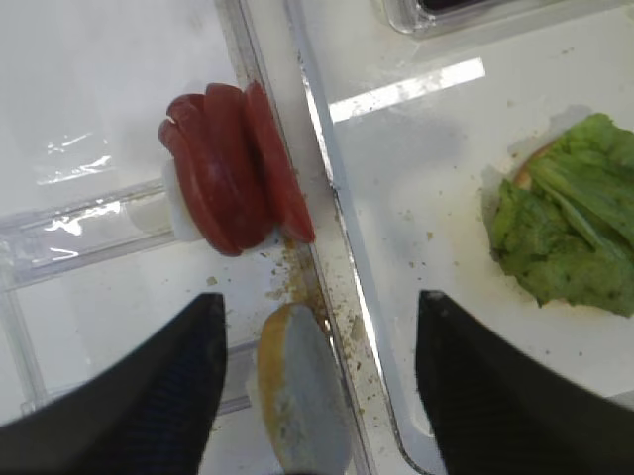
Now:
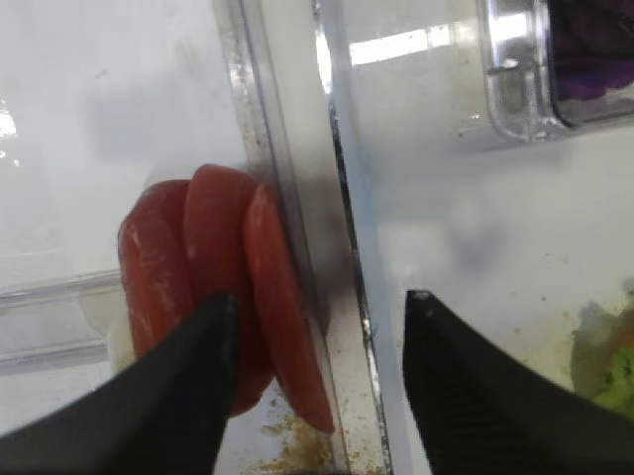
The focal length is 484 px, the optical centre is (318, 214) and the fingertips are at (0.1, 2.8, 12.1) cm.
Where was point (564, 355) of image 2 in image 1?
[476, 207]
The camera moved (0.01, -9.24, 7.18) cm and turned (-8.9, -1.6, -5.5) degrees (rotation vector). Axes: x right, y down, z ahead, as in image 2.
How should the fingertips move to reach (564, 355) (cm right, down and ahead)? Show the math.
Same point in image 1: (476, 207)
Lens distortion: small
Corrected for the turn = (476, 207) rotated by (8.9, 1.6, 5.5) degrees = (497, 147)
Disparity in y = 147 - 355 = -208 px
Pixels from centre = 147 - 214 = -67 px
Depth = (focal length * move down - pixels from centre * move ahead) / disparity = (484 * (-9.24) - (-67) * 7.18) / (-208) = (-4472.16 - (-481.06)) / (-208) = -3991.1 / (-208) = 19.2 cm
Right of the camera ≈ 9.6 cm
Down from the camera ≈ 5.6 cm
From the fingertips = (right, down, depth) - fingertips = (9.6, 5.6, 19.2) - (0.1, 2.8, 12.1) = (9.5, 2.8, 7.1) cm
Between the fingers? no
